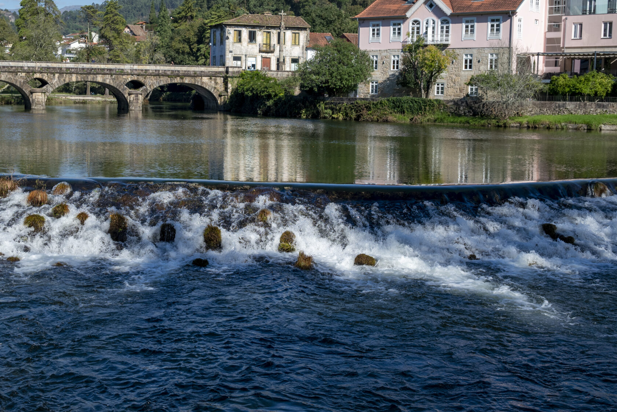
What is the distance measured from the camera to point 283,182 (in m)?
17.3

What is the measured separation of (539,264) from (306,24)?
66.4 meters

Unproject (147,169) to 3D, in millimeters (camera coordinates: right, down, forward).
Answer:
(-4887, -1118, 20722)

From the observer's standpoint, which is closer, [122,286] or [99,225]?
[122,286]

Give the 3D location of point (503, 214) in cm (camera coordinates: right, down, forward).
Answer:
(414, 18, 1526)

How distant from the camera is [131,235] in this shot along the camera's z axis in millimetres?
13508

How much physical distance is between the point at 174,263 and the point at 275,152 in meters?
14.9

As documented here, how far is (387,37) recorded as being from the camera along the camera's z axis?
5516 centimetres

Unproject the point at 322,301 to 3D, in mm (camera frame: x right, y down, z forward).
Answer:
(212, 1463, 10783)

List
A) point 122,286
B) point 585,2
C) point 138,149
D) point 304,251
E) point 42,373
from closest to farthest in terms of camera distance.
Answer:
point 42,373
point 122,286
point 304,251
point 138,149
point 585,2

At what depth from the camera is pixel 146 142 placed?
30.2 meters

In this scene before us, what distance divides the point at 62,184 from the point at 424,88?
41.3 meters

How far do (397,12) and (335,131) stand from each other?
763 inches

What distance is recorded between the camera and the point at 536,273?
511 inches

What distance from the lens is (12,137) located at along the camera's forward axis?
30885mm

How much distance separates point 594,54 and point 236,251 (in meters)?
46.0

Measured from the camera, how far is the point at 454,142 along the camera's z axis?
33019mm

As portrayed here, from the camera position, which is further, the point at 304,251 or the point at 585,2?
the point at 585,2

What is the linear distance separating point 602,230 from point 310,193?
6138 mm

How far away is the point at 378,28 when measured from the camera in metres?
55.5

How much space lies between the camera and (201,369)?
8134 millimetres

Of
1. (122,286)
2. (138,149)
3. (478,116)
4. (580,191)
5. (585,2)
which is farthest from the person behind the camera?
(585,2)

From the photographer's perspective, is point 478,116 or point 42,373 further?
point 478,116
